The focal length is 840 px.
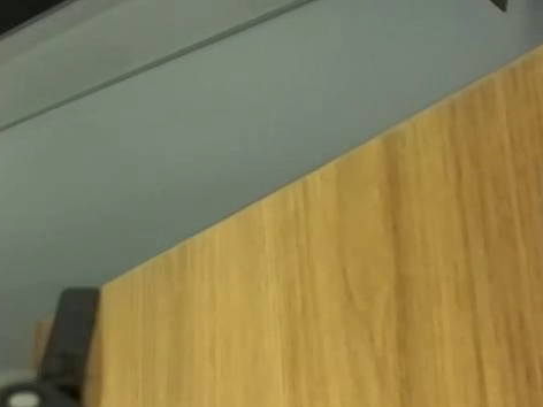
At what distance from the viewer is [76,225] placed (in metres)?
1.15

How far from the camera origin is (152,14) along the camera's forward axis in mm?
1118

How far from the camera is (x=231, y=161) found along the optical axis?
100.2cm

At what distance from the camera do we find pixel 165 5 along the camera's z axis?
1105mm

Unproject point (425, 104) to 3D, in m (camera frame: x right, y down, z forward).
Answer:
(0.150, -0.099, 0.867)

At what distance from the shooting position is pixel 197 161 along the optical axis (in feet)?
3.40

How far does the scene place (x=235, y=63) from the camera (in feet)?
3.35

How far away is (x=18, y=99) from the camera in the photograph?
128.2 centimetres

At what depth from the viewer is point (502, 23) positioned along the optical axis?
83.3 cm

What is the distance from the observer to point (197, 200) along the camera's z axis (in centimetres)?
102.6

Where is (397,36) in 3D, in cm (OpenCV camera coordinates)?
(12.7, -17.2, 89.4)

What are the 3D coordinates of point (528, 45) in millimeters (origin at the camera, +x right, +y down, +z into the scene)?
(233, -145, 815)
